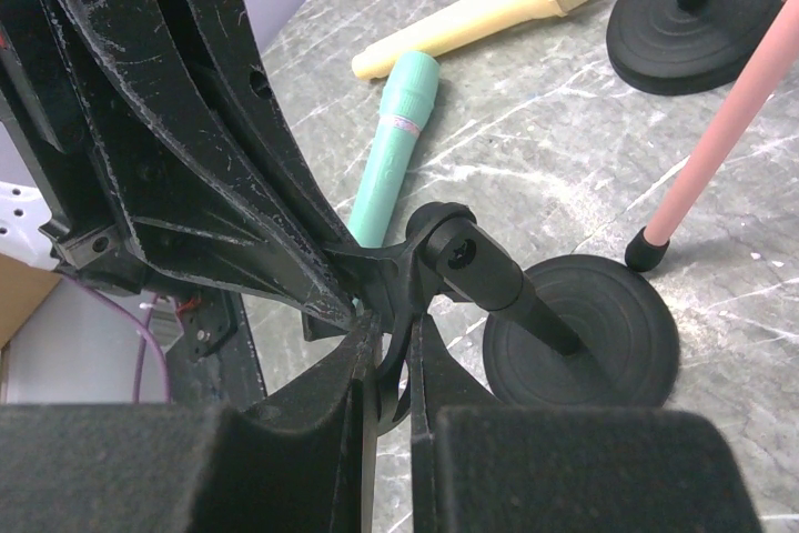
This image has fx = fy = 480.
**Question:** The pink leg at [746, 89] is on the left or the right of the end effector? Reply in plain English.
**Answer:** I'm going with right.

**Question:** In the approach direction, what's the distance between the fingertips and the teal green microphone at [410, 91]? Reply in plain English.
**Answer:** Around 27.4 centimetres forward.

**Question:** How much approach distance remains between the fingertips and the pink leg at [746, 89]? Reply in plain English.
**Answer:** The pink leg at [746, 89] is 9.1 centimetres ahead.

